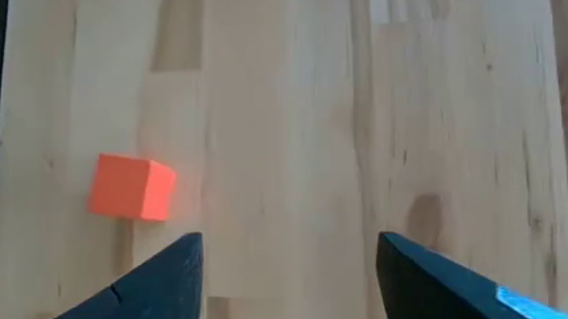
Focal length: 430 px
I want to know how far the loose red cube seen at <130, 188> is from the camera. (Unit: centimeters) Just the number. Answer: 20.1
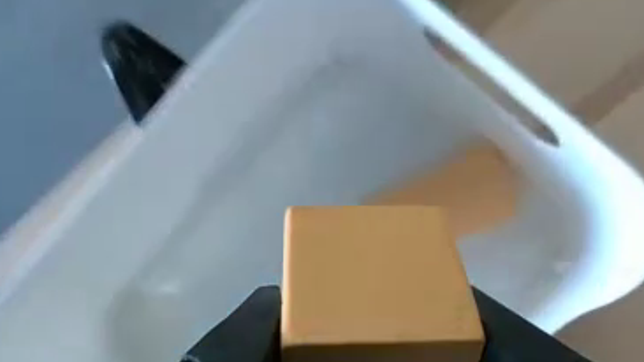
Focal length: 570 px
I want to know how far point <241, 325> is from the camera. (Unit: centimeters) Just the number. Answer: 8.5
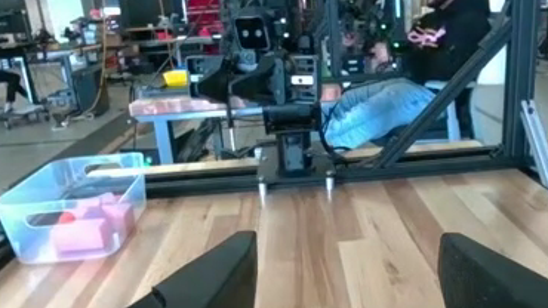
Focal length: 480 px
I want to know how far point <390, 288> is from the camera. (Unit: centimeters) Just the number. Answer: 47.0
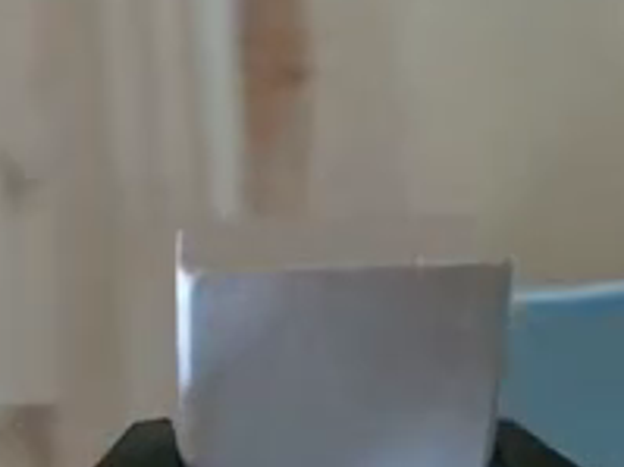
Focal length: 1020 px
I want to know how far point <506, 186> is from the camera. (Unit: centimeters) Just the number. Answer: 24.0
